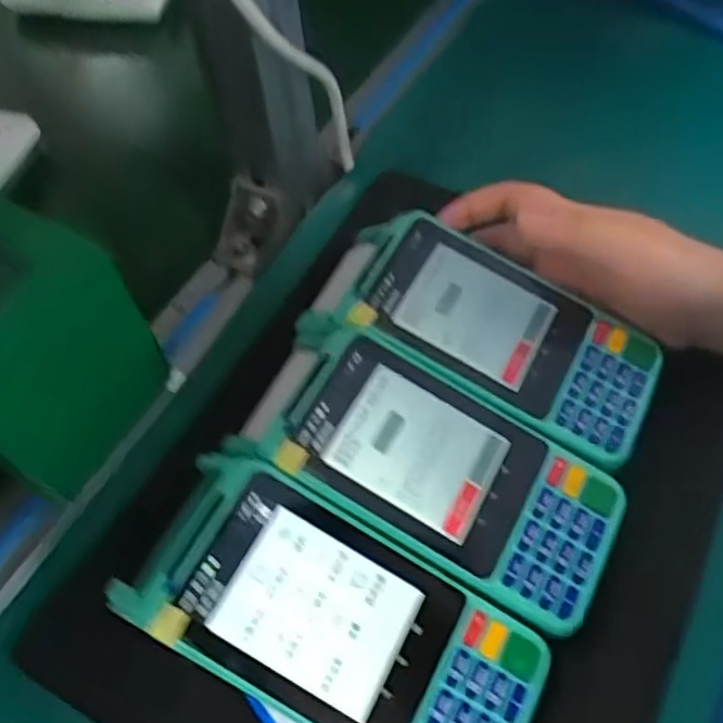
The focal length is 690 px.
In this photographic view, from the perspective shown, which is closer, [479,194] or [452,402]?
[452,402]

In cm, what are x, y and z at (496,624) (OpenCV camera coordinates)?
(5.3, 10.4, 27.3)

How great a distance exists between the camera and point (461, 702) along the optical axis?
0.26 m

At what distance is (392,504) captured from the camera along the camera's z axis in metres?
0.29

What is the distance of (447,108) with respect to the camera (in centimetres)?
60.9

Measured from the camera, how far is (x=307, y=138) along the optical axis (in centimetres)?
41.4

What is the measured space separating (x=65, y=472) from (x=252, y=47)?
9.40 inches

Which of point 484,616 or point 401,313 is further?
point 401,313

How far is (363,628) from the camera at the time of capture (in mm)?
265

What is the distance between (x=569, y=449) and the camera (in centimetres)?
30.6

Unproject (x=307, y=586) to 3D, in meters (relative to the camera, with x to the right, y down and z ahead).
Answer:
(-0.021, 0.087, 0.267)

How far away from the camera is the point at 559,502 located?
294 mm

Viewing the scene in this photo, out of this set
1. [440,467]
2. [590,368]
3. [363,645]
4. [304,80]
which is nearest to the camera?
[363,645]

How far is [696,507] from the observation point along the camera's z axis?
335 mm

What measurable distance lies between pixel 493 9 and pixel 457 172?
262mm

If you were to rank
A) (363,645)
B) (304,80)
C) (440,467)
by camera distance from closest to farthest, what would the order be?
(363,645)
(440,467)
(304,80)

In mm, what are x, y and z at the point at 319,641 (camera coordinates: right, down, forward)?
(-16, 105, 260)

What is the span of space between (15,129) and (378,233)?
1.002ft

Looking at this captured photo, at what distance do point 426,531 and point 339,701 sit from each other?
71 mm

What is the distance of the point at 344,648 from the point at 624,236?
207 millimetres

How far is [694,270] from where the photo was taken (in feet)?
1.02

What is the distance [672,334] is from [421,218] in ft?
0.44
